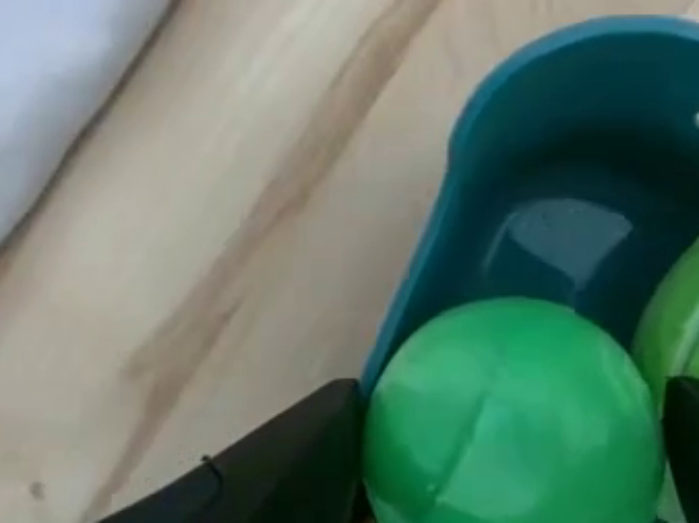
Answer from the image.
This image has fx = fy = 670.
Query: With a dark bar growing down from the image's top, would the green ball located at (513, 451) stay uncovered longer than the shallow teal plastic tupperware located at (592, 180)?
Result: yes
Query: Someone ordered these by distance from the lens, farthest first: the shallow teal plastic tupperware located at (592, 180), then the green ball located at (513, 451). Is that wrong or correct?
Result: correct
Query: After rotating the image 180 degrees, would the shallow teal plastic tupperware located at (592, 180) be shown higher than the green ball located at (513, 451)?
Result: no
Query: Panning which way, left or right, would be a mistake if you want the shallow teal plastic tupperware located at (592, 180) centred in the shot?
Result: left
